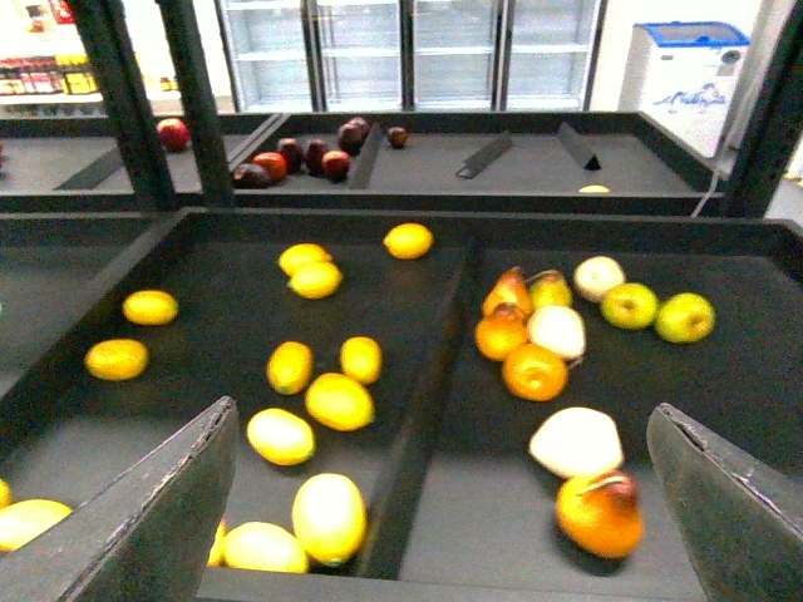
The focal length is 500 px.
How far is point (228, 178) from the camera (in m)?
1.086
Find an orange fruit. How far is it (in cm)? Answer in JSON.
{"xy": [533, 370], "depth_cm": 64.6}
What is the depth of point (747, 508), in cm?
7.5
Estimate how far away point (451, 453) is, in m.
0.593
